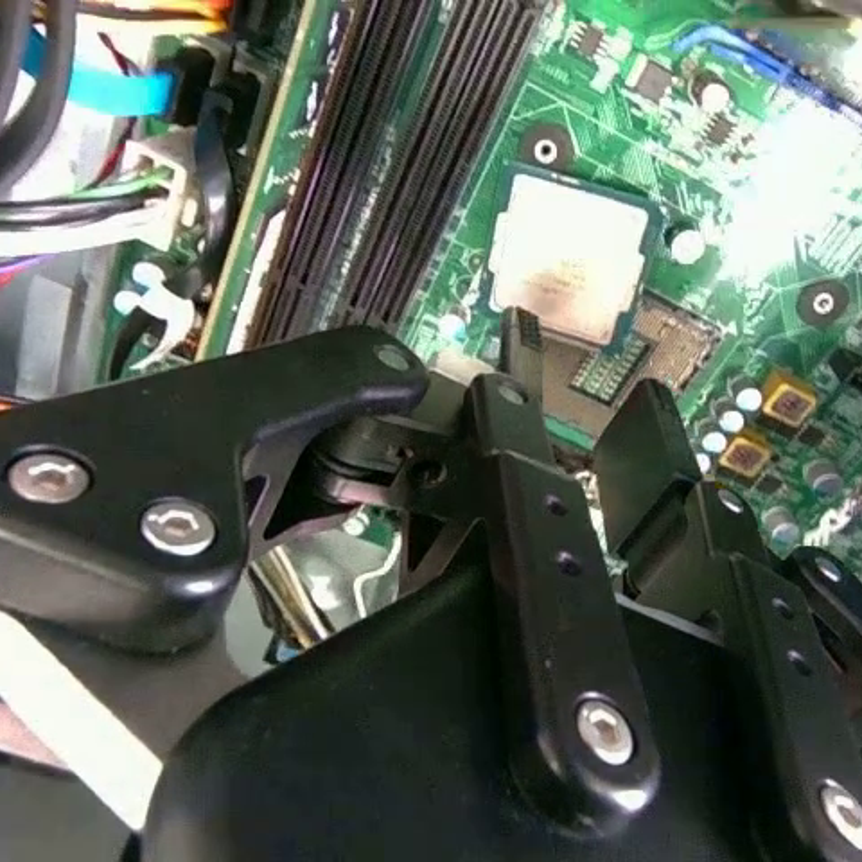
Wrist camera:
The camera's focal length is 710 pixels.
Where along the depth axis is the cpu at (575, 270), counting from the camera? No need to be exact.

16 cm

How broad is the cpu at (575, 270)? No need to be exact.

4 cm

